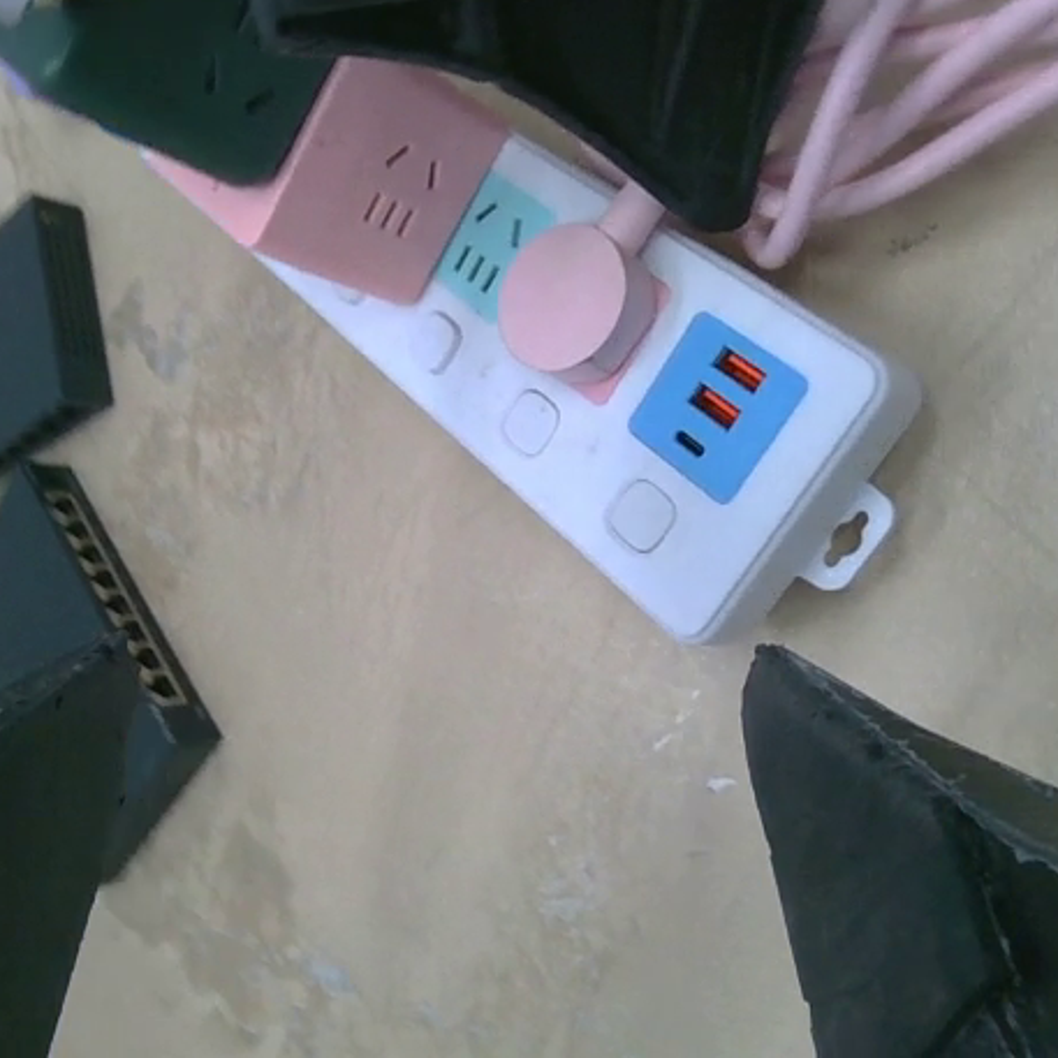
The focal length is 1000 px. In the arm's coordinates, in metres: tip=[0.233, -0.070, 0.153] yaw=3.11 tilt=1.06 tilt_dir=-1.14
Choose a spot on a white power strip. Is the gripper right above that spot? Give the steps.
White power strip: pixel (693, 489)
Spot straight below the gripper: (734, 636)
Error right in the image ≈ -0.008 m
Error up in the image ≈ 0.034 m
Image right, in the arm's axes = (cos(yaw), sin(yaw)) = (cos(3.11), sin(3.11)) = (-1.000, 0.032)
Image up, in the arm's axes = (-sin(yaw), cos(yaw)) = (-0.032, -1.000)
Move = error right × image right + error up × image up = -0.008 × (-1.000, 0.032) + 0.034 × (-0.032, -1.000) = (0.007, -0.034) m
Goal = tip + move = (0.233, -0.070) + (0.007, -0.034) = (0.240, -0.104) m
Length of the move = √(0.007² + (-0.034)²) = 0.035 m
Lined up (within 0.02 m)? 0.035 ≥ 0.02, so no
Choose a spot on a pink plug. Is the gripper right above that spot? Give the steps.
Pink plug: pixel (577, 292)
Spot straight below the gripper: (734, 636)
Error right in the image ≈ -0.032 m
Error up in the image ≈ 0.081 m
Image right, in the arm's axes = (cos(yaw), sin(yaw)) = (cos(3.11), sin(3.11)) = (-1.000, 0.032)
Image up, in the arm's axes = (-sin(yaw), cos(yaw)) = (-0.032, -1.000)
Move = error right × image right + error up × image up = -0.032 × (-1.000, 0.032) + 0.081 × (-0.032, -1.000) = (0.029, -0.082) m
Goal = tip + move = (0.233, -0.070) + (0.029, -0.082) = (0.262, -0.152) m
Length of the move = √(0.029² + (-0.082)²) = 0.087 m
Lined up (within 0.02 m)? 0.087 ≥ 0.02, so no
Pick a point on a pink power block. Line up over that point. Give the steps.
Pink power block: pixel (359, 207)
Spot straight below the gripper: (734, 636)
Error right in the image ≈ -0.084 m
Error up in the image ≈ 0.108 m
Image right, in the arm's axes = (cos(yaw), sin(yaw)) = (cos(3.11), sin(3.11)) = (-1.000, 0.032)
Image up, in the arm's axes = (-sin(yaw), cos(yaw)) = (-0.032, -1.000)
Move = error right × image right + error up × image up = -0.084 × (-1.000, 0.032) + 0.108 × (-0.032, -1.000) = (0.081, -0.111) m
Goal = tip + move = (0.233, -0.070) + (0.081, -0.111) = (0.314, -0.181) m
Length of the move = √(0.081² + (-0.111)²) = 0.137 m
Lined up before moving (within 0.02 m)? 0.137 ≥ 0.02, so no
